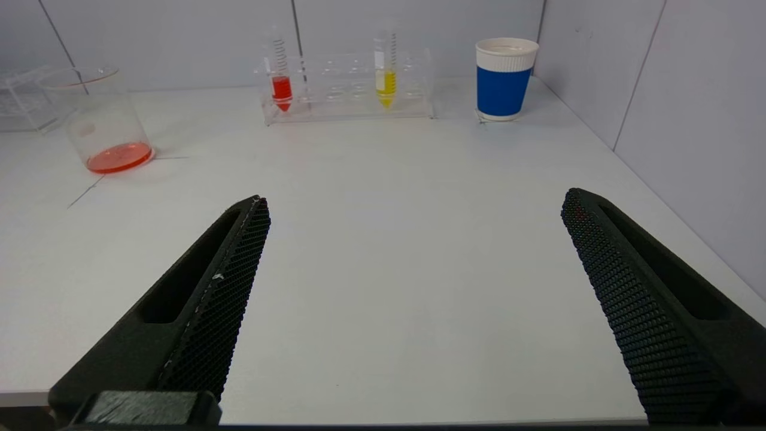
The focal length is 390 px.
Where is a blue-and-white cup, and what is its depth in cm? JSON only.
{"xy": [506, 54], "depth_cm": 46.3}
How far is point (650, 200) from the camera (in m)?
0.370
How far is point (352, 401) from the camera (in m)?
0.224
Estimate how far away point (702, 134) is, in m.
0.320
